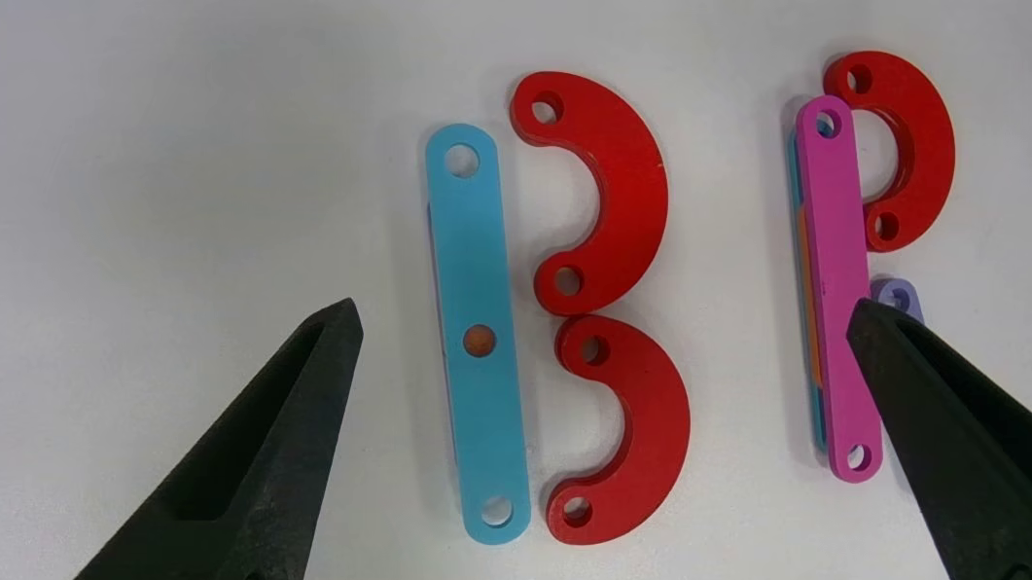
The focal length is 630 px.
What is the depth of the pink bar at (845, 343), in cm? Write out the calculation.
Real span ≈ 13.0 cm
Opposite edges: (821, 97), (859, 480)
Span in pixels = √((859 − 821)² + (480 − 97)²) = 385 px
Depth = focal length × real span ÷ span in pixels = 630 × 13.0 ÷ 385 = 21.3 cm
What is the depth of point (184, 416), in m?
0.171
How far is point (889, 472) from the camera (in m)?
0.233
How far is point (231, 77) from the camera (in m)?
0.169
